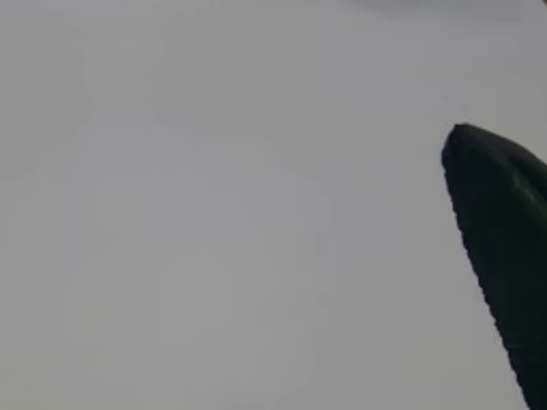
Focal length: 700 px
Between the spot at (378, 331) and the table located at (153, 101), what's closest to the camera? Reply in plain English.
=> Between the spot at (378, 331) and the table located at (153, 101), the lens is nearest to the spot at (378, 331).
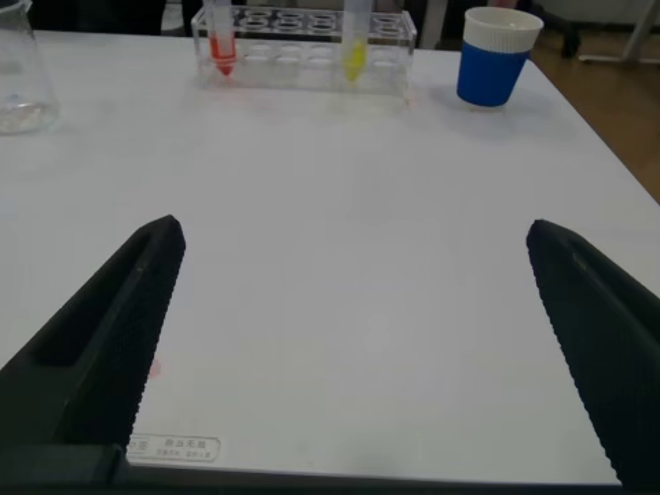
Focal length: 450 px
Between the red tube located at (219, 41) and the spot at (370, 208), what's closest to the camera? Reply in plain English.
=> Between the red tube located at (219, 41) and the spot at (370, 208), the lens is nearest to the spot at (370, 208).
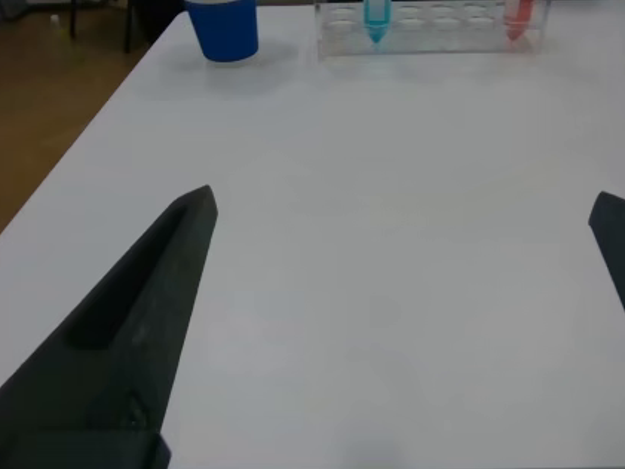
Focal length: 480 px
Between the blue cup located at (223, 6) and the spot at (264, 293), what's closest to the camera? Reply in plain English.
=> Between the blue cup located at (223, 6) and the spot at (264, 293), the lens is nearest to the spot at (264, 293).
